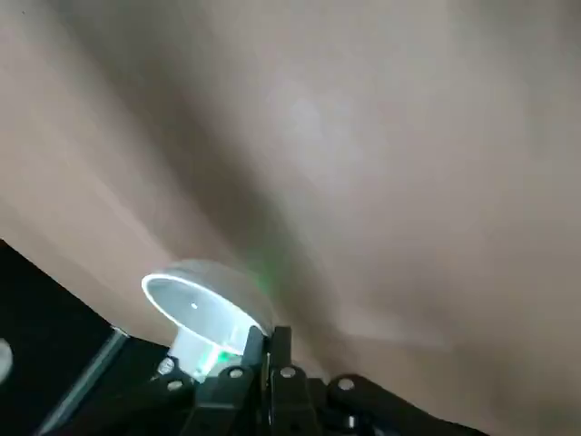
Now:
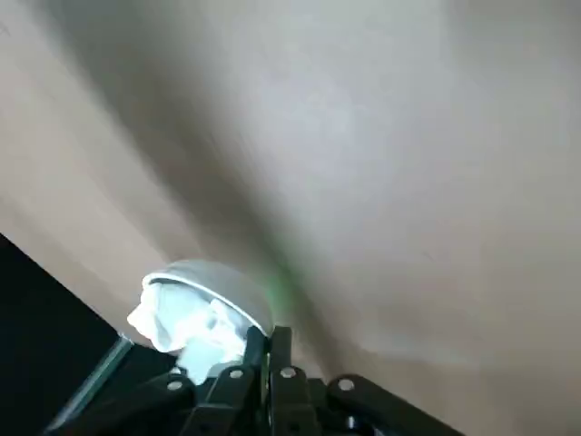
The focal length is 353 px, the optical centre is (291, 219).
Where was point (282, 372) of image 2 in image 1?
on the gripper
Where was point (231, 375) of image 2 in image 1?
on the gripper
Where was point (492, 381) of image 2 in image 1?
[472, 359]
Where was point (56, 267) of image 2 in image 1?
[47, 263]
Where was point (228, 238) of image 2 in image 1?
[215, 228]
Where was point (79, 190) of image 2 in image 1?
[67, 184]
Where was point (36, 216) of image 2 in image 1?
[25, 212]
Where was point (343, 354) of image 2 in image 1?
[331, 339]
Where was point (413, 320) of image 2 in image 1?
[396, 302]
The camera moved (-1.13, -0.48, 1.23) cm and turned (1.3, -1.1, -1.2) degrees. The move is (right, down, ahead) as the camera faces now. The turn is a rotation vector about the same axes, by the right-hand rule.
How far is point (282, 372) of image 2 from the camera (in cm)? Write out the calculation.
Match in image 1: it moves with the camera, so can't triangulate
Estimated depth ≈ 10.8 cm
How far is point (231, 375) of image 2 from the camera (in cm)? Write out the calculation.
Match in image 1: it moves with the camera, so can't triangulate
Estimated depth ≈ 10.6 cm
